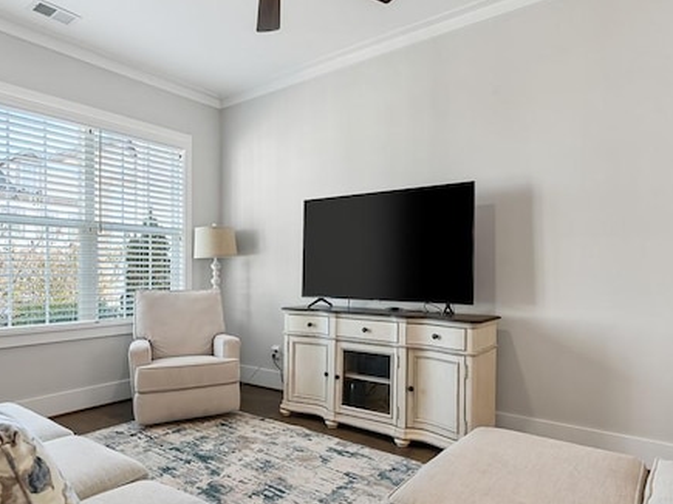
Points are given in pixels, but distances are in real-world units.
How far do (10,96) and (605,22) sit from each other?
3.81 metres

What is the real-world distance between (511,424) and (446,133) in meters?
1.98

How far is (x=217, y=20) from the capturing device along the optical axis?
3.34 m

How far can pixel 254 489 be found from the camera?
7.38ft

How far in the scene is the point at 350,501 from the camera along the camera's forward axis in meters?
2.14

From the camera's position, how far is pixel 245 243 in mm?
4493

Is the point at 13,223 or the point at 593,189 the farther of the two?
the point at 13,223

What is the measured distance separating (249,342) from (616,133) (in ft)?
10.8

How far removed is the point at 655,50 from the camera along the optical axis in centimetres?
266

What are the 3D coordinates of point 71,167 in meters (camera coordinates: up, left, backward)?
(0.64, 2.05, -3.68)

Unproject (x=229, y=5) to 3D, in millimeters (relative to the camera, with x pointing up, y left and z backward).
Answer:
(1584, 692, -3152)

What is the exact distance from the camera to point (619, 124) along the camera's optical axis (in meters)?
2.73

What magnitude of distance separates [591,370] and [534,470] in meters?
1.58

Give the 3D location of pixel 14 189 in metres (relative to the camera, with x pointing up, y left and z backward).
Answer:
(0.44, 2.26, -3.33)

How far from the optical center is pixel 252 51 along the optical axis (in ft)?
12.5

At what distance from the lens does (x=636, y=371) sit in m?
2.62

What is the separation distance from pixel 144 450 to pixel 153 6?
110 inches

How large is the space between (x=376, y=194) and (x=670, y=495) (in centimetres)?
241

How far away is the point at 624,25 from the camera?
2.75 m

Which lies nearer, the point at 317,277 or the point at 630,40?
the point at 630,40

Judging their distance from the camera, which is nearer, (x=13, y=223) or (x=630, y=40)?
(x=630, y=40)
